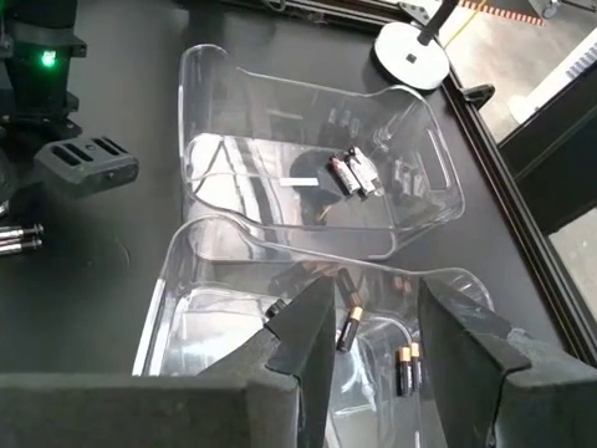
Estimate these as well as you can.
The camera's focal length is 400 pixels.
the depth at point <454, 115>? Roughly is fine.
about 0.62 meters

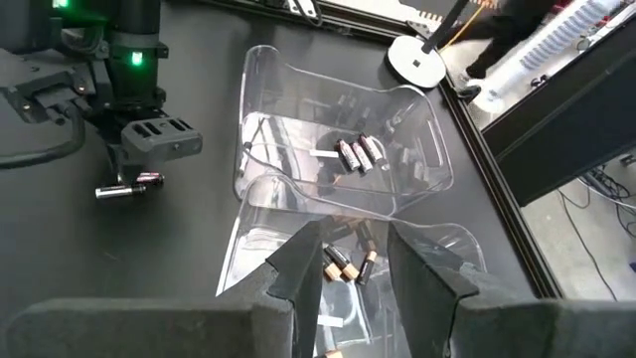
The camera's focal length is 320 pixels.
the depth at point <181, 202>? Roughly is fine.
about 0.36 meters

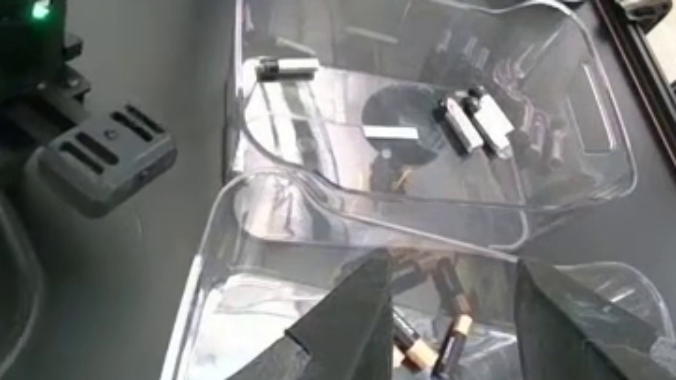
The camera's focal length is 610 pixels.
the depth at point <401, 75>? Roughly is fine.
about 0.49 meters

